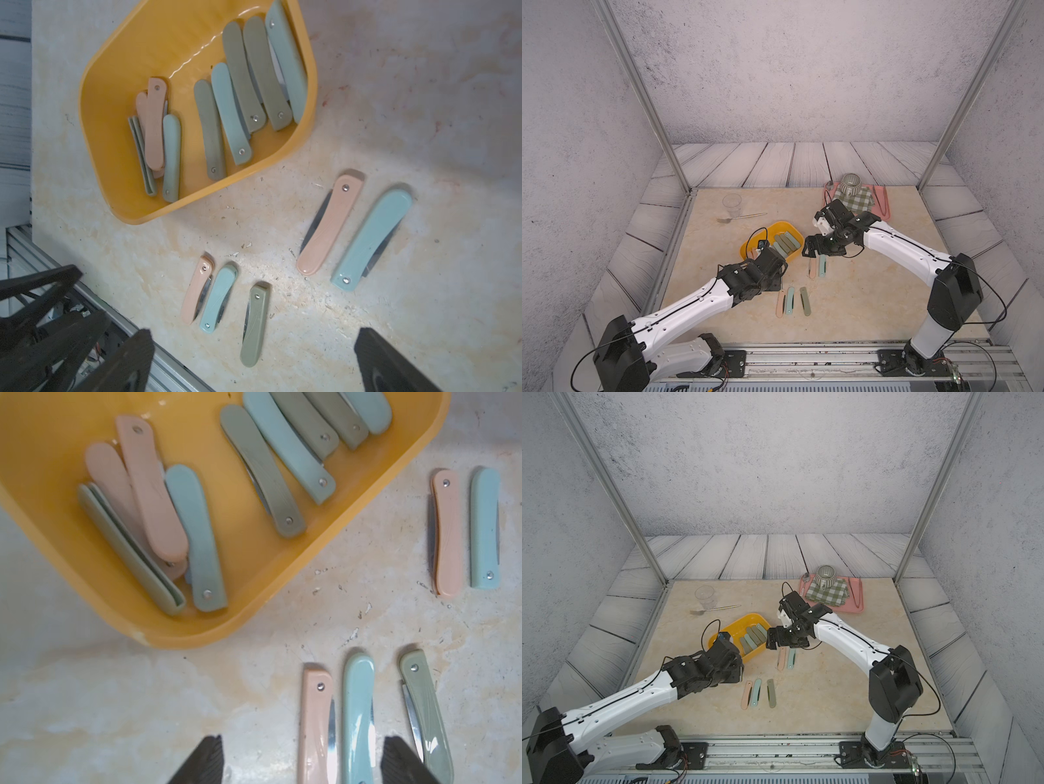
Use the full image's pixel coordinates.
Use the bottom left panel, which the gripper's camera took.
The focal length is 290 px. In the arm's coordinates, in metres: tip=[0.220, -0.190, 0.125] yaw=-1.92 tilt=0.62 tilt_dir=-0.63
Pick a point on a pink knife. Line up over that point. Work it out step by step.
Pink knife: at (312, 745)
Where the gripper would land: (260, 672)
Error right in the image ~ 0.036 m
Error up in the image ~ -0.046 m
Image right, in the arm's axes = (cos(yaw), sin(yaw)) = (cos(-1.92), sin(-1.92)) = (-0.342, -0.940)
Image up, in the arm's axes = (-sin(yaw), cos(yaw)) = (0.940, -0.342)
Move = error right * image right + error up * image up = 0.036 * (-0.342, -0.940) + (-0.046) * (0.940, -0.342) = (-0.056, -0.018) m
Goal = tip + move = (0.220, -0.190) + (-0.056, -0.018) = (0.164, -0.208) m
Distance to move = sqrt((-0.056)**2 + (-0.018)**2) = 0.059 m
Already lined up (within 0.02 m)? 0.059 >= 0.02, so no
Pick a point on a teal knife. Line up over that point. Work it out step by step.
Teal knife: at (358, 722)
Where the gripper would land: (260, 672)
Error right in the image ~ 0.070 m
Error up in the image ~ -0.033 m
Image right, in the arm's axes = (cos(yaw), sin(yaw)) = (cos(-1.92), sin(-1.92)) = (-0.342, -0.940)
Image up, in the arm's axes = (-sin(yaw), cos(yaw)) = (0.940, -0.342)
Move = error right * image right + error up * image up = 0.070 * (-0.342, -0.940) + (-0.033) * (0.940, -0.342) = (-0.055, -0.055) m
Goal = tip + move = (0.220, -0.190) + (-0.055, -0.055) = (0.165, -0.245) m
Distance to move = sqrt((-0.055)**2 + (-0.055)**2) = 0.078 m
Already lined up (within 0.02 m)? 0.078 >= 0.02, so no
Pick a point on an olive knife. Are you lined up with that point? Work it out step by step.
Olive knife: at (429, 718)
Where the gripper would land: (260, 672)
Error right in the image ~ 0.126 m
Error up in the image ~ -0.035 m
Image right, in the arm's axes = (cos(yaw), sin(yaw)) = (cos(-1.92), sin(-1.92)) = (-0.342, -0.940)
Image up, in the arm's axes = (-sin(yaw), cos(yaw)) = (0.940, -0.342)
Move = error right * image right + error up * image up = 0.126 * (-0.342, -0.940) + (-0.035) * (0.940, -0.342) = (-0.076, -0.106) m
Goal = tip + move = (0.220, -0.190) + (-0.076, -0.106) = (0.144, -0.296) m
Distance to move = sqrt((-0.076)**2 + (-0.106)**2) = 0.130 m
Lined up (within 0.02 m)? 0.130 >= 0.02, so no
